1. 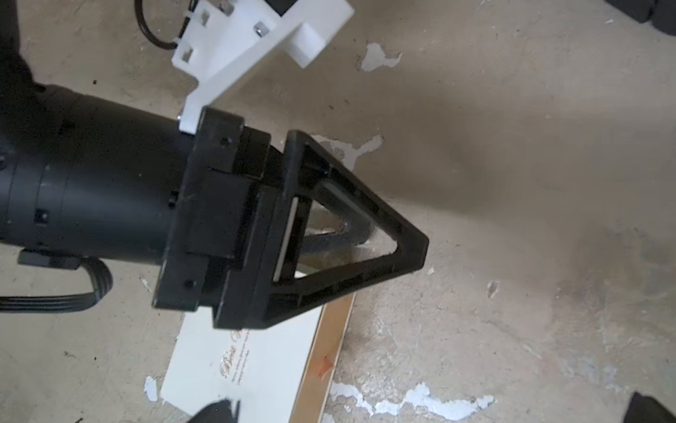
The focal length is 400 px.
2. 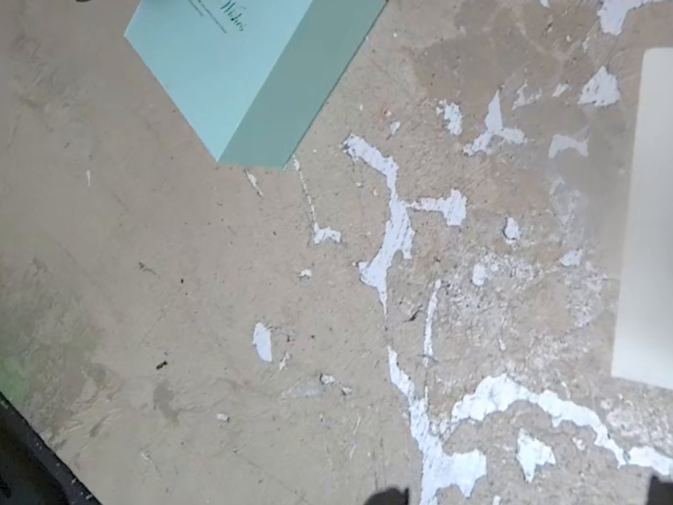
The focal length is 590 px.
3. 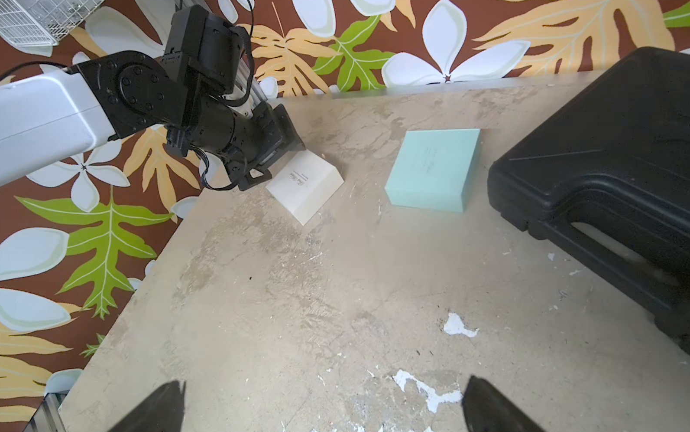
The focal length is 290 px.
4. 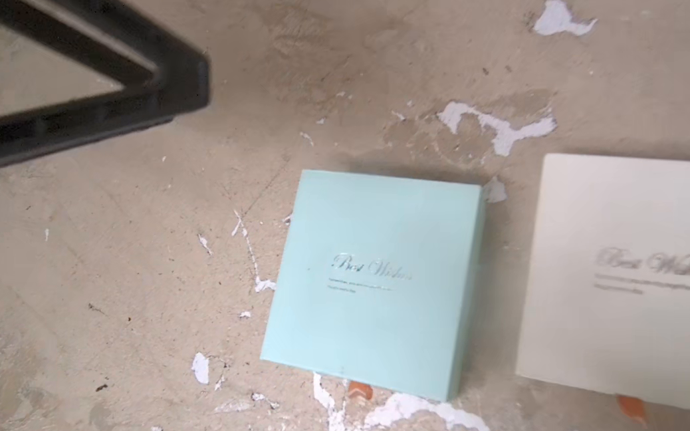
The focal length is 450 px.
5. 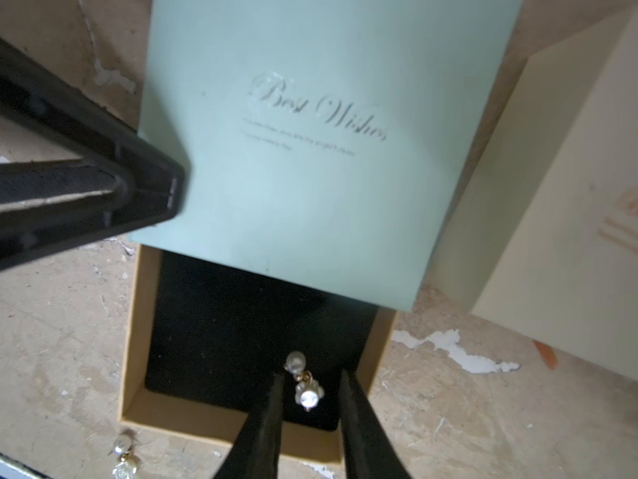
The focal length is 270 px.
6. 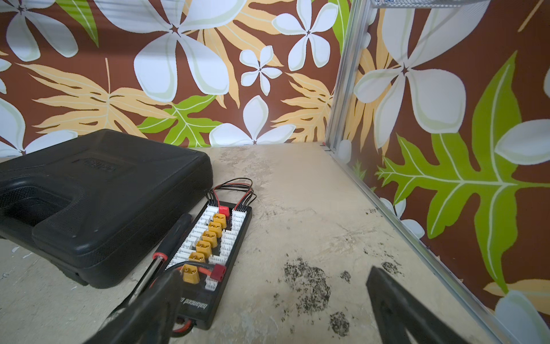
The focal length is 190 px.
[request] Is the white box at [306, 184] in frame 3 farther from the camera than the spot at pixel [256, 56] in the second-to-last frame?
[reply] yes
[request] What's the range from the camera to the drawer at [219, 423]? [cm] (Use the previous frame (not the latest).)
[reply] 10.9
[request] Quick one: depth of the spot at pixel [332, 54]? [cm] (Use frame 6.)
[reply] 46.2
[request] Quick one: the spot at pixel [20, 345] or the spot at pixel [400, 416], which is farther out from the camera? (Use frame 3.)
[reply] spot at pixel [20, 345]
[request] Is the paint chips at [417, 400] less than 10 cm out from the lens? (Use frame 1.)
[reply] no
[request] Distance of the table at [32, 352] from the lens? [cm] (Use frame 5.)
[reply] 12.3
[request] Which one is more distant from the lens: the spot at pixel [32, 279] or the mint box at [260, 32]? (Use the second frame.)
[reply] spot at pixel [32, 279]
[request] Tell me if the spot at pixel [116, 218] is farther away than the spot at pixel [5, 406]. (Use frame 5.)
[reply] no
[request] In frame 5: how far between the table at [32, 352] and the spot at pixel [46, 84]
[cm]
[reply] 13.9
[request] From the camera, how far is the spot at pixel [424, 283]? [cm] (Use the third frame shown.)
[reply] 33.5
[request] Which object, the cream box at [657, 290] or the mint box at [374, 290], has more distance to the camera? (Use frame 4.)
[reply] mint box
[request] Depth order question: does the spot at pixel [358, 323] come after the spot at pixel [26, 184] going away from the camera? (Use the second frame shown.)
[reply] no
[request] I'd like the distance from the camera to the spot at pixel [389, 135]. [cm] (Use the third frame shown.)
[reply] 48.4
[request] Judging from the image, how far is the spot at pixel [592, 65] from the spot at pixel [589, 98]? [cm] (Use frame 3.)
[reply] 17.1
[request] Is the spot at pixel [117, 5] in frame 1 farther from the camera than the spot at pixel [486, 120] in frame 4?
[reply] yes
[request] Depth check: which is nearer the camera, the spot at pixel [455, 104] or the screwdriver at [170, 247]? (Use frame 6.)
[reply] screwdriver at [170, 247]
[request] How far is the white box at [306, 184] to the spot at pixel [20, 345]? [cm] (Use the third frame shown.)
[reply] 56.0
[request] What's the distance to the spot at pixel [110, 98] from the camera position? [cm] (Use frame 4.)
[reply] 13.5
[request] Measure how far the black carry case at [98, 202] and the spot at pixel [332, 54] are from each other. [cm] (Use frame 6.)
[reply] 50.6
